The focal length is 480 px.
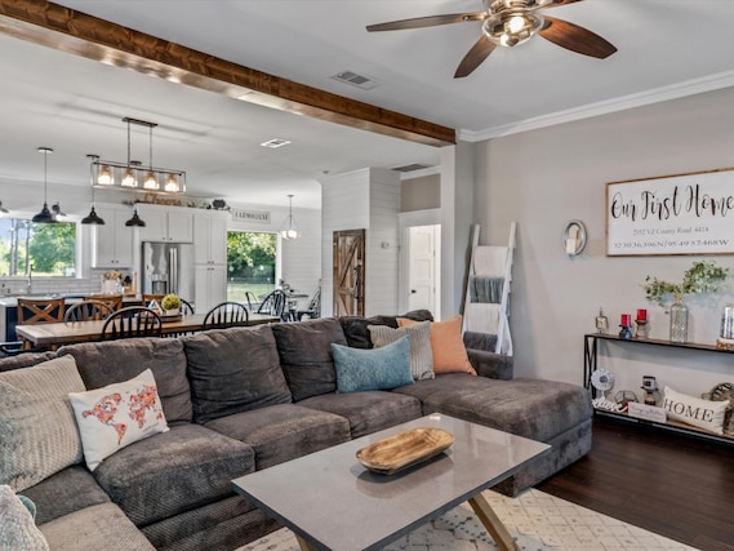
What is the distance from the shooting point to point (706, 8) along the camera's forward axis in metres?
2.77

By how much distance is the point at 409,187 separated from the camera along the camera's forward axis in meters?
7.27

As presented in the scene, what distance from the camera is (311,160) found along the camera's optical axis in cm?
644

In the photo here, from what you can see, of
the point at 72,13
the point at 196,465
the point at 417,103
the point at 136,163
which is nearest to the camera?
the point at 196,465

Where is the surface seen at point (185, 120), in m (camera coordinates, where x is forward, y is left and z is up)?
(4.72, 1.80, 1.53)

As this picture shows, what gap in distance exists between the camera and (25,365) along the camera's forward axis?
2.30m

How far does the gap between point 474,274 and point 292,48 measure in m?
3.02

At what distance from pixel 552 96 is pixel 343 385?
9.95 ft

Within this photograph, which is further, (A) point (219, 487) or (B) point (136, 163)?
(B) point (136, 163)

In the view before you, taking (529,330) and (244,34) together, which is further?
(529,330)

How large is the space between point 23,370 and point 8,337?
14.1ft

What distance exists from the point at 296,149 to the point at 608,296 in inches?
148

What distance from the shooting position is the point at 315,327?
3.57 m

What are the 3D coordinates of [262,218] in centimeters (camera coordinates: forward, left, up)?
(1040, 227, 123)

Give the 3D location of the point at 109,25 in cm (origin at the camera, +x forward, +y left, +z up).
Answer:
(281, 153, 148)

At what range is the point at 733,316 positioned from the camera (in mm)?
3641

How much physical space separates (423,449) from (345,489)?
1.37 feet

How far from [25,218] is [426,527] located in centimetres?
811

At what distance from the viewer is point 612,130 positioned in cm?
441

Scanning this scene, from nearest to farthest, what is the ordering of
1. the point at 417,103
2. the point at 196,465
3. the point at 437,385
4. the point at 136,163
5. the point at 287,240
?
1. the point at 196,465
2. the point at 437,385
3. the point at 417,103
4. the point at 136,163
5. the point at 287,240

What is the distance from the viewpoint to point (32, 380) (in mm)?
2118

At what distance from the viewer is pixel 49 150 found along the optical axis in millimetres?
5771
